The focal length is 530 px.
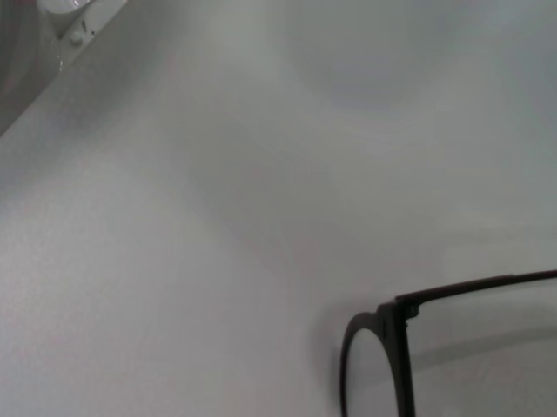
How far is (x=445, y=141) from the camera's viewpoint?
218mm

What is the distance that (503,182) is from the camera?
21.9 cm

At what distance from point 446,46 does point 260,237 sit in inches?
4.43

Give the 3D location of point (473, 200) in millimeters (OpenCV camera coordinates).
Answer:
(77, -4, 217)

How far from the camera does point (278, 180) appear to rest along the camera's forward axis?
0.675 feet

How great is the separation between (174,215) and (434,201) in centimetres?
10.4

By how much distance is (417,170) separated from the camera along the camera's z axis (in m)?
0.214

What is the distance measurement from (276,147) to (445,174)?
7.0 cm

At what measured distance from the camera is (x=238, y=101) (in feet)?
0.681

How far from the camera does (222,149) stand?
20.6cm

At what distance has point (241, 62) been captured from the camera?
20.8 cm

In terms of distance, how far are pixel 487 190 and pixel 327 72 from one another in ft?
0.268

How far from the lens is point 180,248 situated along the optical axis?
20.5 centimetres

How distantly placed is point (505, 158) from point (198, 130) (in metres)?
0.126

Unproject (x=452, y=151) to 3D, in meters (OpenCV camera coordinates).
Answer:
(0.069, -0.024, 0.217)

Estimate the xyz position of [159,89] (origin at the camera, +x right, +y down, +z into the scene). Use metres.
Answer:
(-0.049, -0.048, 0.208)

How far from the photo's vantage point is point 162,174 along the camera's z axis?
0.206m

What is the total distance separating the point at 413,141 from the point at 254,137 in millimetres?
65
